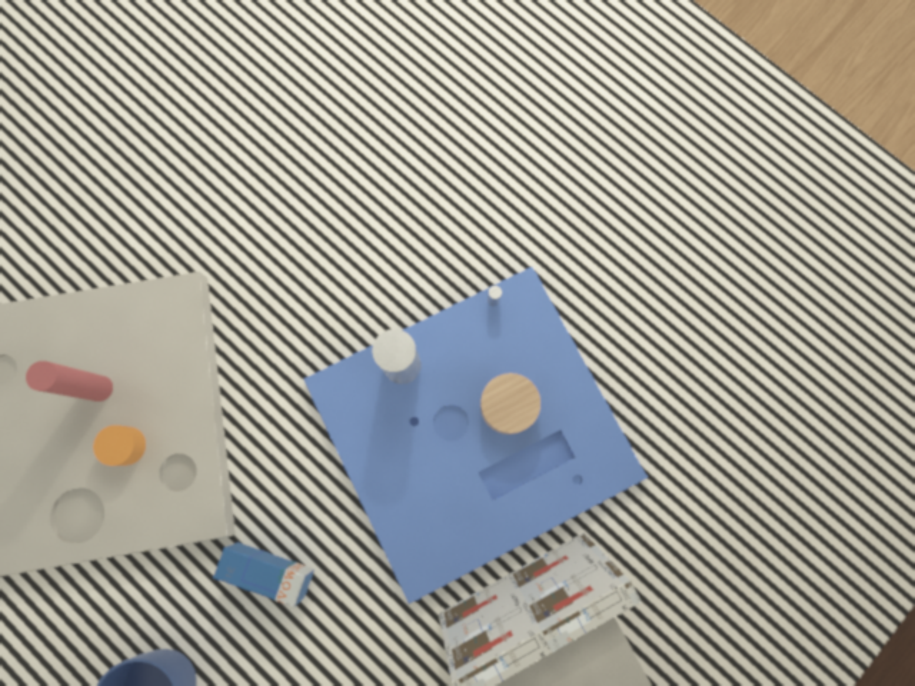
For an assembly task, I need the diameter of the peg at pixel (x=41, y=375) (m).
About 0.02 m
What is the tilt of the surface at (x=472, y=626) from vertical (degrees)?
About 13 deg
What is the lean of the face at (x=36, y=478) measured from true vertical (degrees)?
About 90 deg
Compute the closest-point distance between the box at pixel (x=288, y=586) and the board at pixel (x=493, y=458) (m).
About 0.05 m
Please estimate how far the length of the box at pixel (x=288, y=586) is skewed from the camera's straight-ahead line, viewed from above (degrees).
About 72 deg
